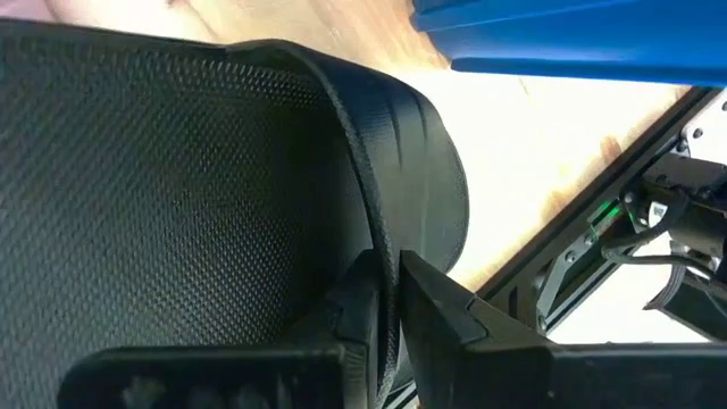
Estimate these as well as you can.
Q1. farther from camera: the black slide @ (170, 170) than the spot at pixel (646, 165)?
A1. Nope.

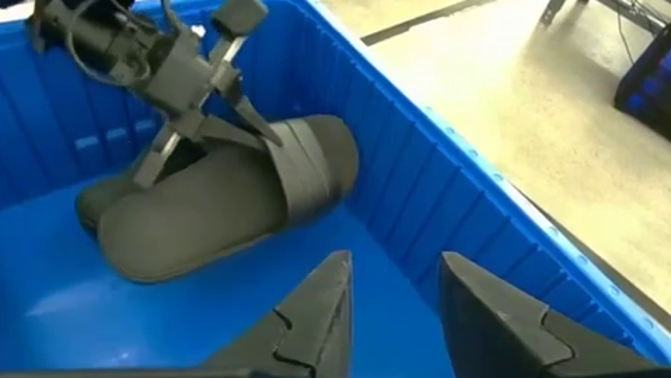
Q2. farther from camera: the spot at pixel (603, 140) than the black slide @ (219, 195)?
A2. Yep.

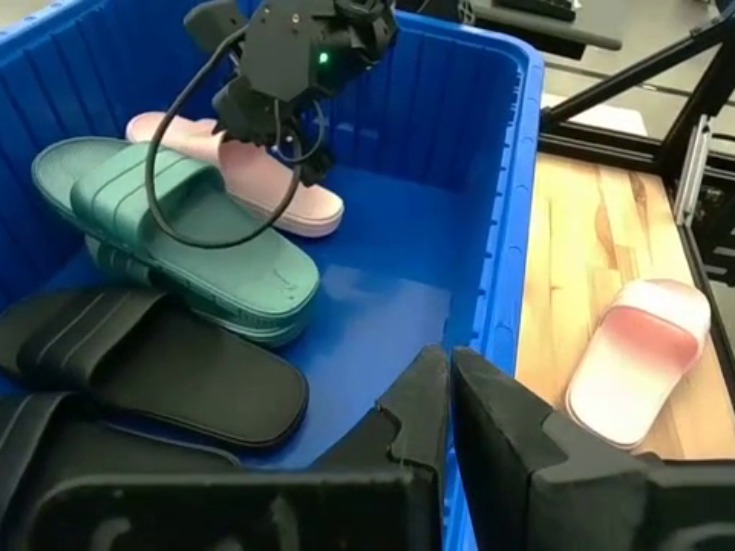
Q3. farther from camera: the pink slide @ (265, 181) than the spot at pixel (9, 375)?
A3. Yep.

